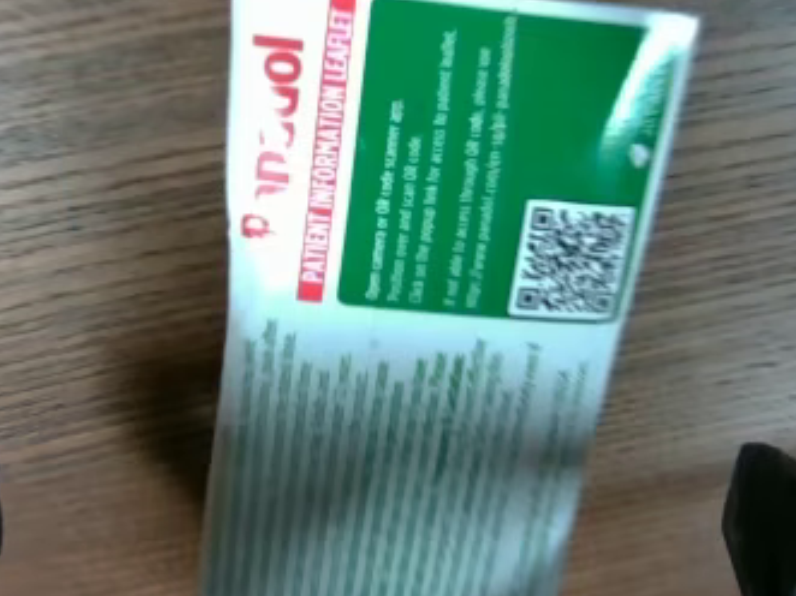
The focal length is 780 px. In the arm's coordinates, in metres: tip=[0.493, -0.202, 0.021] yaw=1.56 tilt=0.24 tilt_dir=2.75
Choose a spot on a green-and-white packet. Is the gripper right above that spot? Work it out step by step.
Green-and-white packet: pixel (453, 118)
Where the gripper would land: (344, 379)
Offset right in the picture ≈ 0.009 m
Offset up in the picture ≈ 0.045 m
Picture right, in the arm's axes = (cos(yaw), sin(yaw)) = (cos(1.56), sin(1.56)) = (0.011, 1.000)
Picture up, in the arm's axes = (-sin(yaw), cos(yaw)) = (-1.000, 0.011)
Move = offset right · picture right + offset up · picture up = 0.009 · (0.011, 1.000) + 0.045 · (-1.000, 0.011) = (-0.045, 0.009) m
New position = tip + move = (0.493, -0.202) + (-0.045, 0.009) = (0.448, -0.193) m
Distance to move = √((-0.045)² + 0.009²) = 0.046 m
Lined up (within 0.02 m)? 0.046 ≥ 0.02, so no
